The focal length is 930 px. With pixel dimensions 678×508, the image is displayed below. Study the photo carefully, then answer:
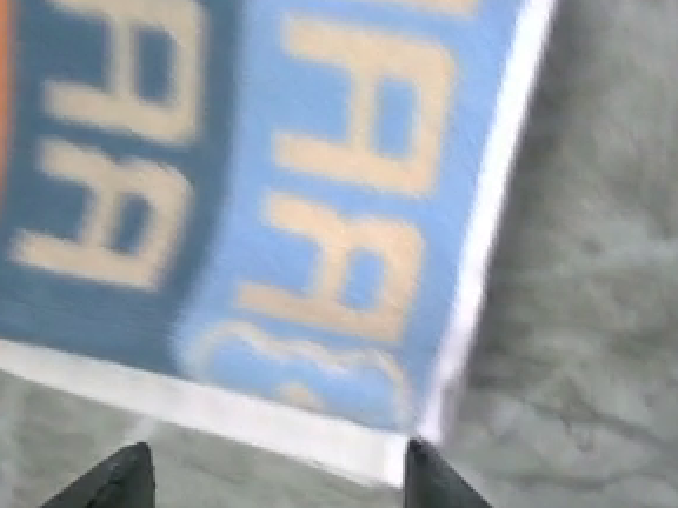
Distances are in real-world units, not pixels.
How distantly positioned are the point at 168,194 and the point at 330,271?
0.048m

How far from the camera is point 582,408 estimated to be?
0.236 metres

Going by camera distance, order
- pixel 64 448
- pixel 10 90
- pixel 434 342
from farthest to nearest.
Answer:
pixel 64 448 → pixel 10 90 → pixel 434 342

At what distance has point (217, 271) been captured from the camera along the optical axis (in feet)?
0.795

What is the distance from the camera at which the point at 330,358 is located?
9.16 inches

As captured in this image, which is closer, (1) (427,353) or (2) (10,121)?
(1) (427,353)

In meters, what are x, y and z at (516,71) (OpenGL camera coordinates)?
(0.040, 0.041, -0.219)

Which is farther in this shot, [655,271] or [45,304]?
[45,304]

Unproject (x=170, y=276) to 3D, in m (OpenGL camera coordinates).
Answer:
(-0.045, -0.006, -0.245)

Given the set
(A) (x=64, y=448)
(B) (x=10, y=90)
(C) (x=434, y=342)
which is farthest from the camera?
(A) (x=64, y=448)

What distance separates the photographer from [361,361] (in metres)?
0.231

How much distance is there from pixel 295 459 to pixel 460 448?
46 millimetres

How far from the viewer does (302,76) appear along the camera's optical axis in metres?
0.233

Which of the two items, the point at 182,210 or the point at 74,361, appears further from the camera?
the point at 74,361

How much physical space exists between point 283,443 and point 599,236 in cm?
10.0

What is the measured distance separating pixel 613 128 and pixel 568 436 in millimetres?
78

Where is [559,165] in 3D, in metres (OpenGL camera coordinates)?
(0.053, 0.021, -0.229)

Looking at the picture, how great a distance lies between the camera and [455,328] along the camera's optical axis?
0.225 m

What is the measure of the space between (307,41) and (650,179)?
0.089 meters

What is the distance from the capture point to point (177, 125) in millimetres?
241

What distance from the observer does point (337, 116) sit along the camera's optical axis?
0.764ft

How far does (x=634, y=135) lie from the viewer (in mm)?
225

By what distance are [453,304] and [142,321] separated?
8.3cm
